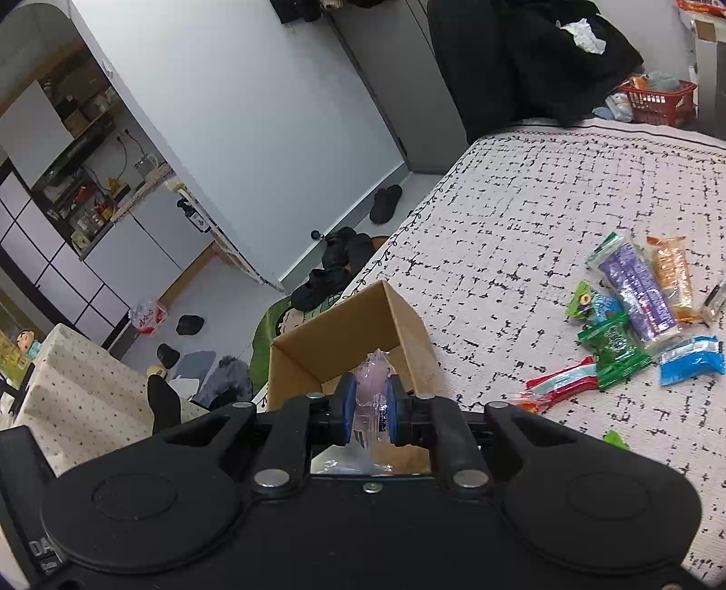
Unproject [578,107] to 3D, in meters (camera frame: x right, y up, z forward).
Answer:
(0.394, 0.367, 0.483)

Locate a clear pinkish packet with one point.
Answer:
(375, 377)

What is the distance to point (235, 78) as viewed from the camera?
1.035 metres

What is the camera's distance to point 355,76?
1.344 metres

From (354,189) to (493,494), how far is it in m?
1.588

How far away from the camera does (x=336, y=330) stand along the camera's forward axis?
1.194 ft

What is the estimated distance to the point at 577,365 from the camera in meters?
0.267

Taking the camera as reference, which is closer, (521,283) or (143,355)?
(521,283)

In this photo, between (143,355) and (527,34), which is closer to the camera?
(527,34)

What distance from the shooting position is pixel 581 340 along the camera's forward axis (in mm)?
271

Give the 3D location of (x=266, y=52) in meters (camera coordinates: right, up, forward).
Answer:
(-0.434, 1.004, 1.061)

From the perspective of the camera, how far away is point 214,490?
0.048 metres

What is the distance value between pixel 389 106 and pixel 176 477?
5.535ft

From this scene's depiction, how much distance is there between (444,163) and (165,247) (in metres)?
1.932

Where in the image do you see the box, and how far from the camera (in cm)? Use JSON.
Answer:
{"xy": [345, 331], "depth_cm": 36.7}

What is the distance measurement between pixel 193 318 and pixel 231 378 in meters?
0.630

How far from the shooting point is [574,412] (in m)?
0.241

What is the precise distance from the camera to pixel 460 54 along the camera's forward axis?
0.520m

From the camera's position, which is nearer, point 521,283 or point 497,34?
point 521,283
